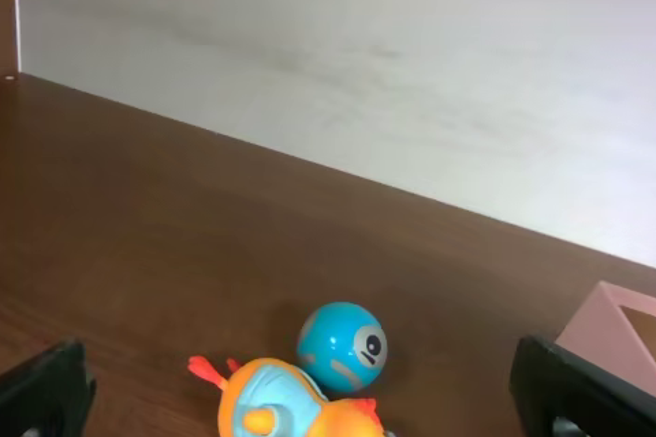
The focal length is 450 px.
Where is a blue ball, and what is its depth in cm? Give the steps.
Position in the image: (343, 347)
Endpoints: (311, 315), (375, 378)
Size in pixels = √((375 - 311)² + (378 - 315)²) = 90 px
True size ≈ 5.6 cm
Depth = focal length × true size / size in pixels = 450 × 5.6 / 90 = 28.0 cm
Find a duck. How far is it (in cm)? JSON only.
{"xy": [293, 409], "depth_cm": 22.8}
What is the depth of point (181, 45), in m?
0.606
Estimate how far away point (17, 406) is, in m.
0.072
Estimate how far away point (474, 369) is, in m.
0.355
